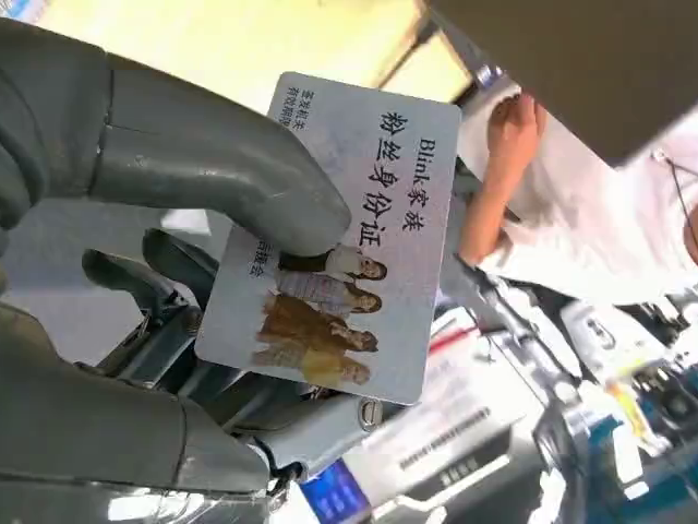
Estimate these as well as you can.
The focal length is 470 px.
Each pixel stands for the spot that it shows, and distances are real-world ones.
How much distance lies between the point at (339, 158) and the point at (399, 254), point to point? About 0.03 meters
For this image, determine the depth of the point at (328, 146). About 0.13 meters
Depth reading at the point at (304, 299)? About 0.12 meters
